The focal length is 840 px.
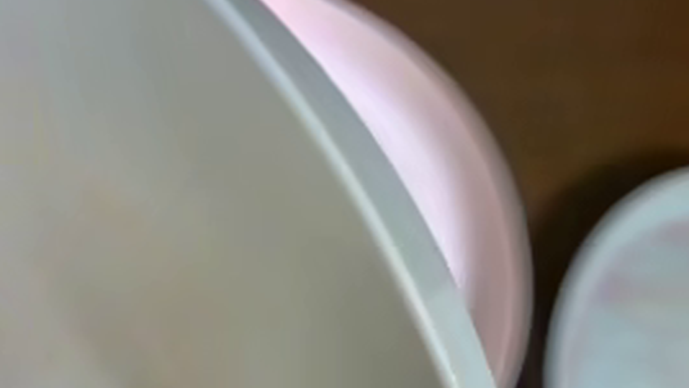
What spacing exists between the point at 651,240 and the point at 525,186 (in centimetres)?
5.6

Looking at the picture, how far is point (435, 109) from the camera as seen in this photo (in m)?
0.290

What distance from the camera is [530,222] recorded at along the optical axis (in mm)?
314

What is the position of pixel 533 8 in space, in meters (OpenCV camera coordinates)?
(0.079, -0.077, 0.349)

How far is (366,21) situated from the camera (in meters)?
0.286

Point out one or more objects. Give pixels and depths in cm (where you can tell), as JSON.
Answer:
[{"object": "pinkish-white plate", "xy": [456, 170], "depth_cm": 29.1}, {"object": "white plate", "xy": [39, 350]}]

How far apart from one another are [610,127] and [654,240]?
0.167ft

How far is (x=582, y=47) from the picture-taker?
1.140 feet

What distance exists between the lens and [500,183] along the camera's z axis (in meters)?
0.288

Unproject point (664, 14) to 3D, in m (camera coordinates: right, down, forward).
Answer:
(0.142, -0.081, 0.362)

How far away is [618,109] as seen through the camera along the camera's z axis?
0.341 metres

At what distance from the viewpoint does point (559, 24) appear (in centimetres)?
34.9

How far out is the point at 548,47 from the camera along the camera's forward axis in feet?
1.128
